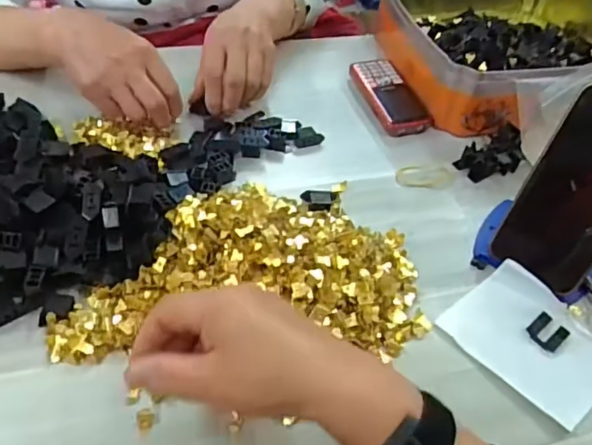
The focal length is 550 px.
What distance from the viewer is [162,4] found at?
0.71 m

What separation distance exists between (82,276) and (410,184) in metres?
0.31

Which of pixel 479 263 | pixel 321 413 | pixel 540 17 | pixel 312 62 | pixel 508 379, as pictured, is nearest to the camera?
pixel 321 413

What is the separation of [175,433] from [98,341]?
88 mm

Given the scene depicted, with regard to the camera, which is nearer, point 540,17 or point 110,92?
point 110,92

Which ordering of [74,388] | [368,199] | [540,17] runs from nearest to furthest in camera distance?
[74,388] → [368,199] → [540,17]

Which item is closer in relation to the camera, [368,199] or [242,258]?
[242,258]

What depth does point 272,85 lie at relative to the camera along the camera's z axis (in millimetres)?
620

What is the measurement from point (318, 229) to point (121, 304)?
0.17 metres

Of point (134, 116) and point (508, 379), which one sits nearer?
point (508, 379)

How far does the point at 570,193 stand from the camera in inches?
16.88

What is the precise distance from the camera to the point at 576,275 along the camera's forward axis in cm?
43.5

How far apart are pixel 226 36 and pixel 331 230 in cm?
23.7

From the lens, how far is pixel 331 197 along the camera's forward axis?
19.81 inches

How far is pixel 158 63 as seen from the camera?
51.6 cm

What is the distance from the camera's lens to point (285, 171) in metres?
0.54

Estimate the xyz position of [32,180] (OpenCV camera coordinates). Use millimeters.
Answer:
(-206, -33, 429)

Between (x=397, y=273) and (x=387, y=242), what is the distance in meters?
0.04

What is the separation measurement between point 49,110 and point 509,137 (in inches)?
18.59

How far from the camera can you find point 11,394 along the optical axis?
1.136 ft

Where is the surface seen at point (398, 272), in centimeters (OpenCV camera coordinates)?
(8.5, 4.1, 45.2)

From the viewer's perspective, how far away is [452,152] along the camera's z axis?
574 mm

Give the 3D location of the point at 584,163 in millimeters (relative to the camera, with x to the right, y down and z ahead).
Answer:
(221, -45, 420)
